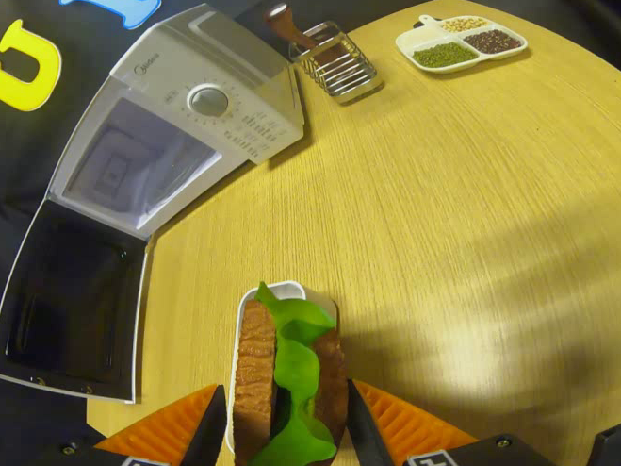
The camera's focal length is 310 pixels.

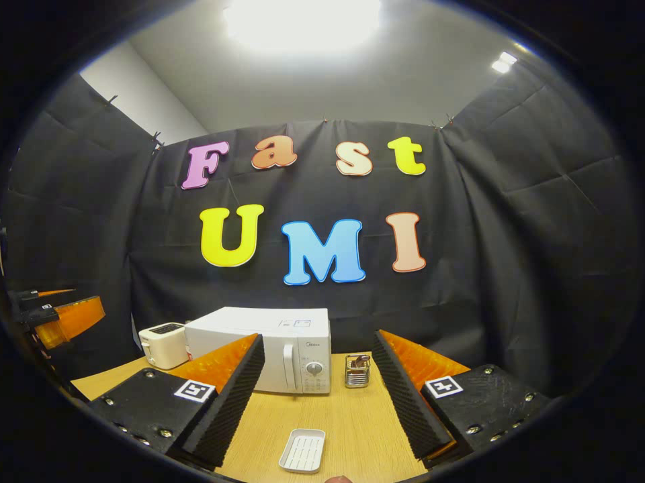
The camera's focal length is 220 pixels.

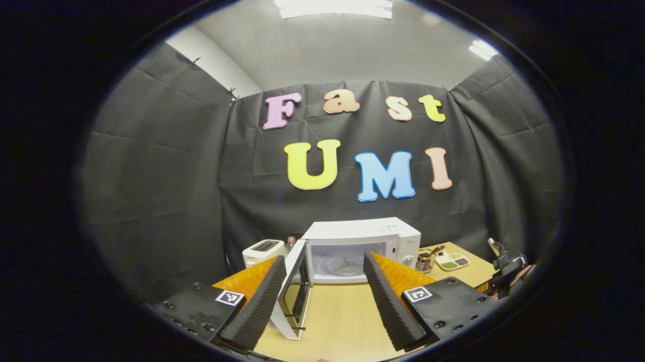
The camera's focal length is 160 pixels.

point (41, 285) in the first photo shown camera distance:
30 cm.
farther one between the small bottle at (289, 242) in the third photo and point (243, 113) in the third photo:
Point (243, 113) in the third photo.
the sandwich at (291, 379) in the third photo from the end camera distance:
10 cm.
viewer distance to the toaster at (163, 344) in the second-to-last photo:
50 cm.
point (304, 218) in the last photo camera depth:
93 cm.
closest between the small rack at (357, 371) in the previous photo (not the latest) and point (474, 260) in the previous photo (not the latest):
The small rack at (357, 371) in the previous photo (not the latest).
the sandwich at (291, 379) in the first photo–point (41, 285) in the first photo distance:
43 cm.
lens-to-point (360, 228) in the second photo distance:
92 cm.
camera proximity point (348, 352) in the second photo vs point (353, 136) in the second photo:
Point (348, 352) in the second photo.
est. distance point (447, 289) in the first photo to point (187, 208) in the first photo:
44 cm.
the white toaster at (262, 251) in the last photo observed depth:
62 cm.
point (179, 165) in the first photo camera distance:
49 cm.
